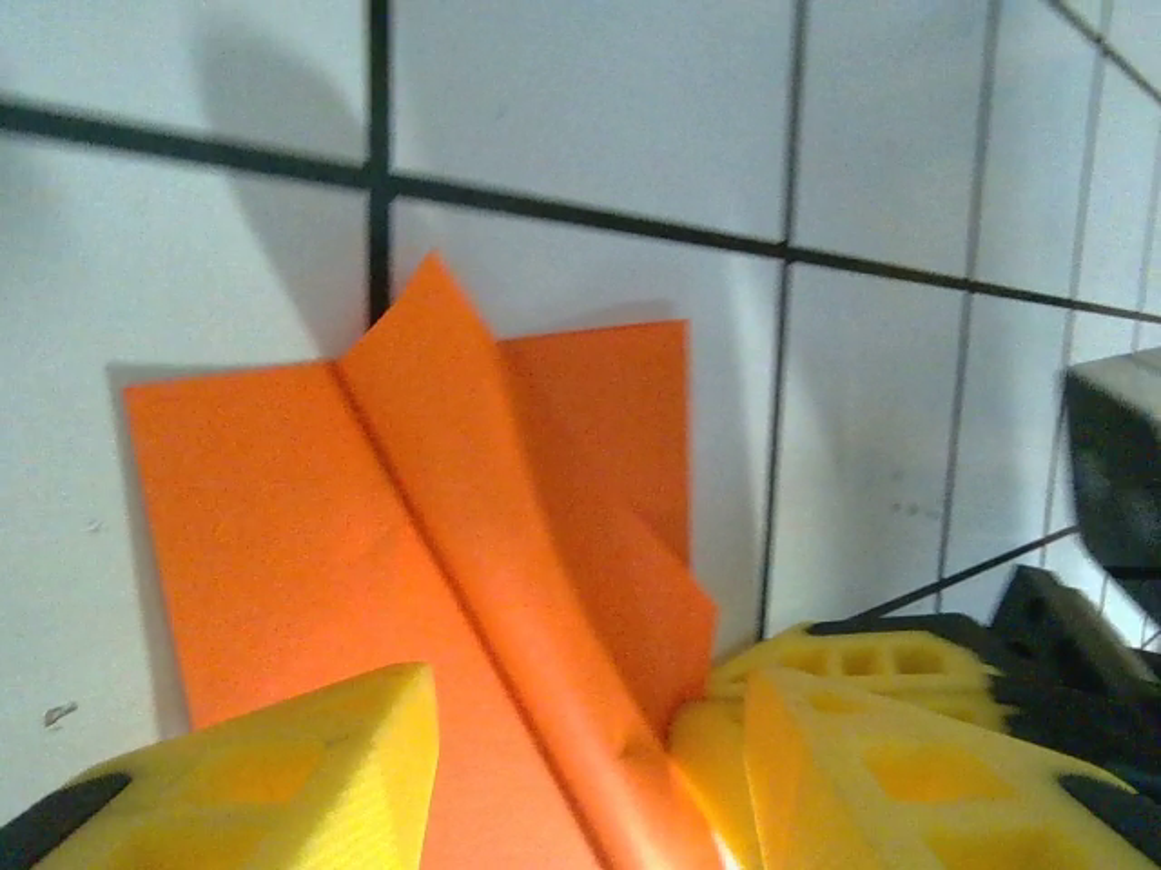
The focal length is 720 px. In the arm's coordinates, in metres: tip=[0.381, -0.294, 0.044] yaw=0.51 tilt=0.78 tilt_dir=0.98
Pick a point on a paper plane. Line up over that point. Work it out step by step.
Paper plane: at (438, 526)
Spot straight below the gripper: (450, 623)
Error right in the image ≈ -0.003 m
Error up in the image ≈ 0.018 m
Image right, in the arm's axes = (cos(yaw), sin(yaw)) = (cos(0.51), sin(0.51)) = (0.873, 0.488)
Image up, in the arm's axes = (-sin(yaw), cos(yaw)) = (-0.488, 0.873)
Move = error right × image right + error up × image up = -0.003 × (0.873, 0.488) + 0.018 × (-0.488, 0.873) = (-0.011, 0.014) m
Target = tip + move = (0.381, -0.294) + (-0.011, 0.014) = (0.370, -0.280) m
Length of the move = √((-0.011)² + 0.014²) = 0.018 m
Lined up already (within 0.02 m)? 0.018 < 0.02, so yes
